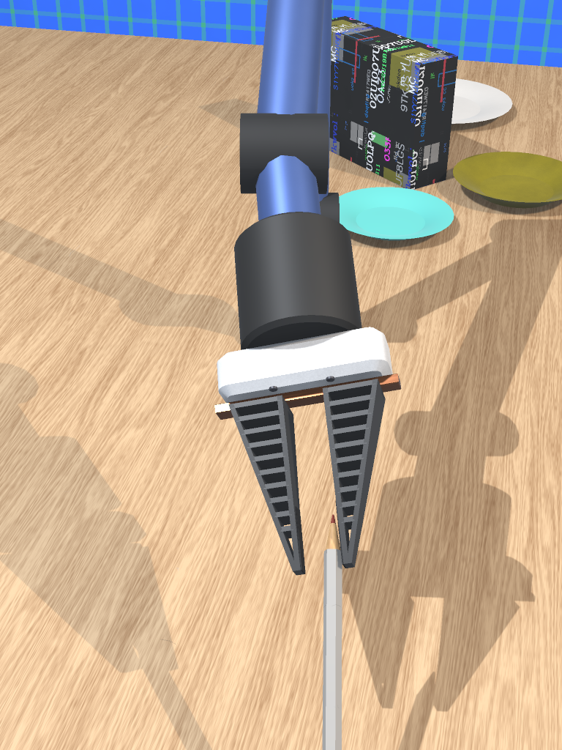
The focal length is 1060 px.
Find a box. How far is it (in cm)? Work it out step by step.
Location: (391, 103)
Edge pixels: (381, 176), (395, 33)
Size in the image = √((395 − 381)² + (176 − 33)²) = 144 px
Physical size ≈ 16.9 cm
Distance = focal length × physical size ÷ size in the image = 1060 × 16.9 ÷ 144 = 124.4 cm
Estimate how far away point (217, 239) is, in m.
1.16
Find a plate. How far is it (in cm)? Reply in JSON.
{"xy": [394, 213], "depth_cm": 121.5}
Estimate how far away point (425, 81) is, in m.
1.21
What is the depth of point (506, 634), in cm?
68.3
